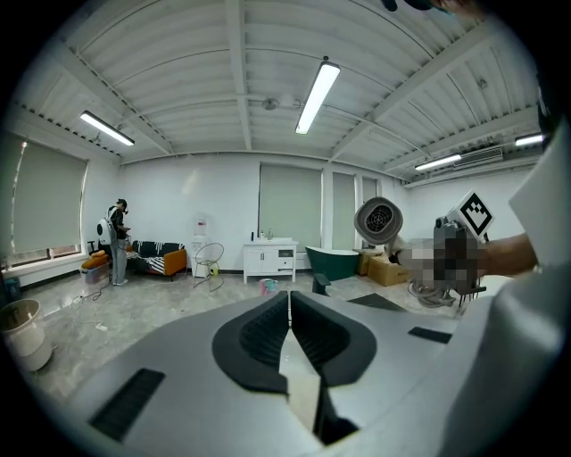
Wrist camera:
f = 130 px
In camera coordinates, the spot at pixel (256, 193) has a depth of 2.81 meters.
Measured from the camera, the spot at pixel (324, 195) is 3.13 meters away.
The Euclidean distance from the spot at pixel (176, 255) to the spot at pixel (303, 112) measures 3.18 meters.
